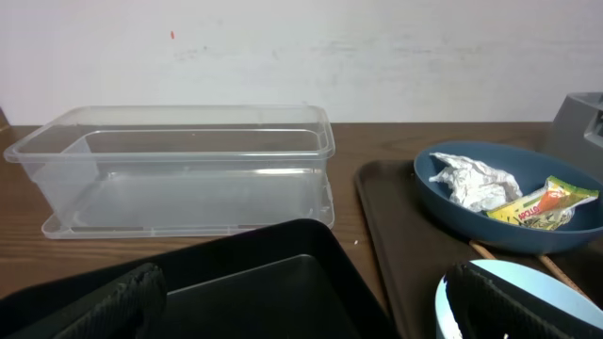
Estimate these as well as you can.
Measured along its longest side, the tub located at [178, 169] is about 11.4 in.
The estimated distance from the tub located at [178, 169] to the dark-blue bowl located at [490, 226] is 12.0 in.
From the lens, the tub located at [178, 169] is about 11.8 in away.
